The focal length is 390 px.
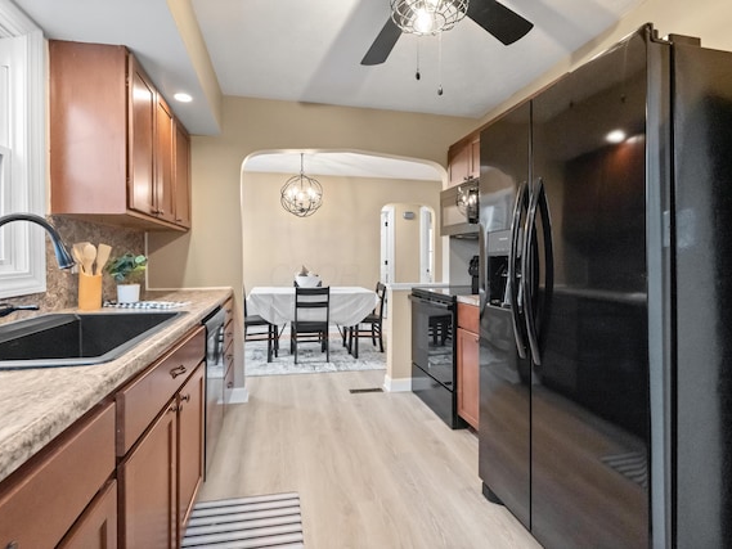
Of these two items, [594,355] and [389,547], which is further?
[389,547]

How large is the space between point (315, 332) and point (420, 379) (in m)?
1.53

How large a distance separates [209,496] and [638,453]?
186 centimetres

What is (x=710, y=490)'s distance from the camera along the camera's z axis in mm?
1142

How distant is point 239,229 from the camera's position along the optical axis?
3.28 m

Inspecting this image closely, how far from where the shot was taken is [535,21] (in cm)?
232

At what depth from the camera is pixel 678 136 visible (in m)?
1.11

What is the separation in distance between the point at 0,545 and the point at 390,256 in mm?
6773

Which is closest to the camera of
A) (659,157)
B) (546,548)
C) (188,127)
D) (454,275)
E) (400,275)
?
(659,157)

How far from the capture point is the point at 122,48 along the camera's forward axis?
1.87 m

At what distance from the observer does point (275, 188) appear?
648 cm

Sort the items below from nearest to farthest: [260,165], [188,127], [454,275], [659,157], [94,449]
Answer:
[94,449], [659,157], [188,127], [454,275], [260,165]

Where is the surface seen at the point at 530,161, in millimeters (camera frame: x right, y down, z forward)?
(665, -460, 1593)

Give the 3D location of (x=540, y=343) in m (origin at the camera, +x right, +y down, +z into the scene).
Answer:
(0.67, 0.27, 1.51)

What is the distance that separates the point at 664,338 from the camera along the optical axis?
1097 millimetres

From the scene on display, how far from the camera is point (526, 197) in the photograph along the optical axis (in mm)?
1576

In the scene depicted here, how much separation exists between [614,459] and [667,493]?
143mm

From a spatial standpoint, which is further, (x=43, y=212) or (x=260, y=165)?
(x=260, y=165)

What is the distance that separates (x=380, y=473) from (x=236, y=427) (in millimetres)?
1153

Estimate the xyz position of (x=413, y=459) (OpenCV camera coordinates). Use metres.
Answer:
(0.28, 1.12, 2.35)

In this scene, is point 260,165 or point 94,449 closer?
point 94,449

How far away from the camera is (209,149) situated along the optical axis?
126 inches

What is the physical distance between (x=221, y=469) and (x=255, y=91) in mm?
2783
